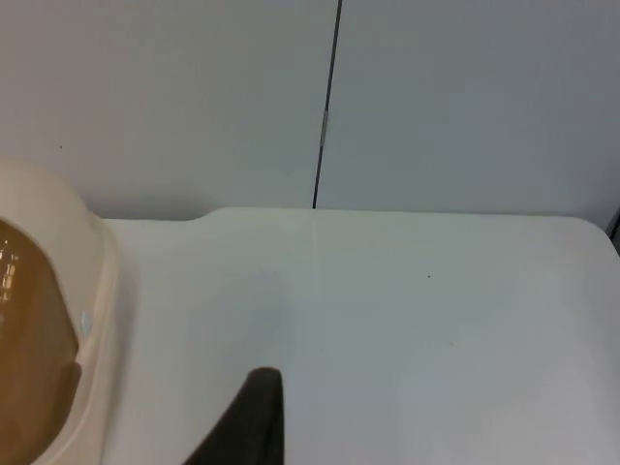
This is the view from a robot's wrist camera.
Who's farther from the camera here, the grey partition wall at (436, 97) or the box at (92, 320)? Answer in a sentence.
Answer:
The grey partition wall is more distant.
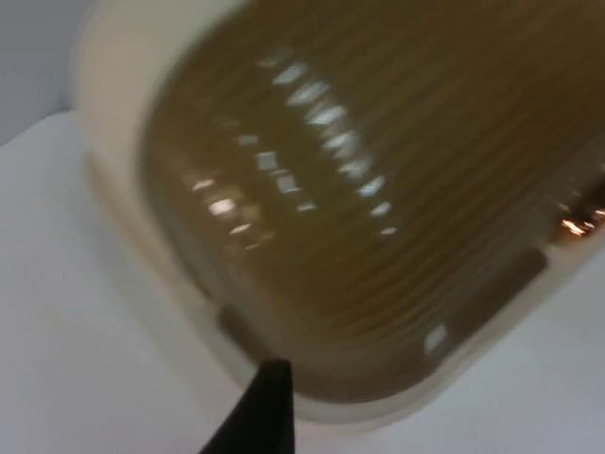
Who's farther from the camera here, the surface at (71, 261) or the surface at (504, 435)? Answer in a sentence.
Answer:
The surface at (71, 261) is more distant.
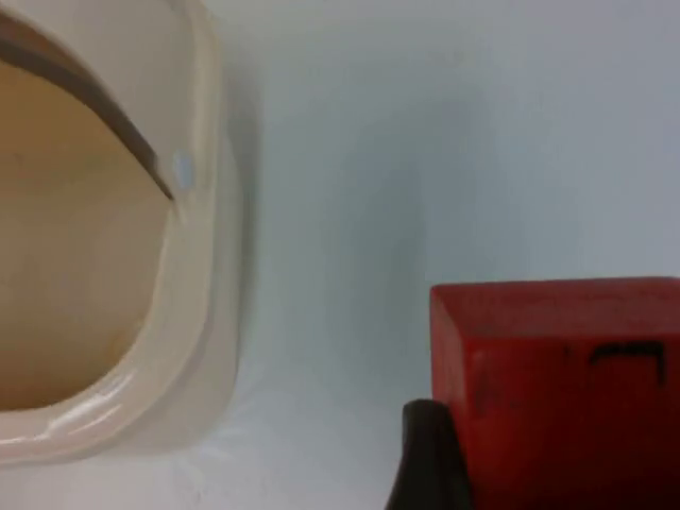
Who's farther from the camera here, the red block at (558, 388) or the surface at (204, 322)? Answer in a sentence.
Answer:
The surface at (204, 322) is more distant.
